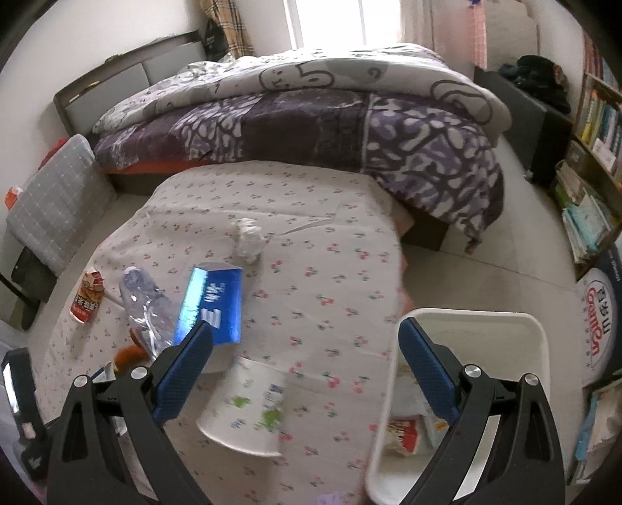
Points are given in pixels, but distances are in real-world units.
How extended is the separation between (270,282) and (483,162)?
417 millimetres

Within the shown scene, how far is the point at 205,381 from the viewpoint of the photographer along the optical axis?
221mm

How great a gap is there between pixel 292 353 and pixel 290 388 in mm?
37

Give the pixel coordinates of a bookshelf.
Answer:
(594, 155)

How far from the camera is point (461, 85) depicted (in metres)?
0.319

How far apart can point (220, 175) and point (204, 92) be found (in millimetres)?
431

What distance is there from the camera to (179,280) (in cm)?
30.9

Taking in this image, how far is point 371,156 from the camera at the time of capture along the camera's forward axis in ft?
1.294

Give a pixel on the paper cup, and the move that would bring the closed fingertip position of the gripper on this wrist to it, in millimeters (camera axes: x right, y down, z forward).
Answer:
(248, 408), offset (-46, 83, 30)

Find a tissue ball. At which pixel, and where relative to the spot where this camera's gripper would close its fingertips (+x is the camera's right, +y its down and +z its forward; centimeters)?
(246, 236), offset (-7.3, -6.1, 15.4)

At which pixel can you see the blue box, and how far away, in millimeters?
[214, 307], 207 millimeters

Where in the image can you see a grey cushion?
(54, 202)

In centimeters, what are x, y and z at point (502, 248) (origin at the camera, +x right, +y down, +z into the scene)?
(60.0, -2.8, 54.9)

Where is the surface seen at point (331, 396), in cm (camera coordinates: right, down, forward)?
(2.3, 13.1, 19.8)

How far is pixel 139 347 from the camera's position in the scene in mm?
239

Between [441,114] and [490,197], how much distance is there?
7.37 inches

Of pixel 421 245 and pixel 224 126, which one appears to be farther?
pixel 421 245

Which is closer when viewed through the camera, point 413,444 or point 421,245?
point 413,444

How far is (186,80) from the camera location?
3.989 ft

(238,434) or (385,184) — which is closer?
(238,434)

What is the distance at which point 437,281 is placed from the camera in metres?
0.534

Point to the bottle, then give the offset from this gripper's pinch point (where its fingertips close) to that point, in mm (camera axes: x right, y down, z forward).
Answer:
(147,303), offset (-189, 18, 107)

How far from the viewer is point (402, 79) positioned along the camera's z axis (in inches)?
14.52
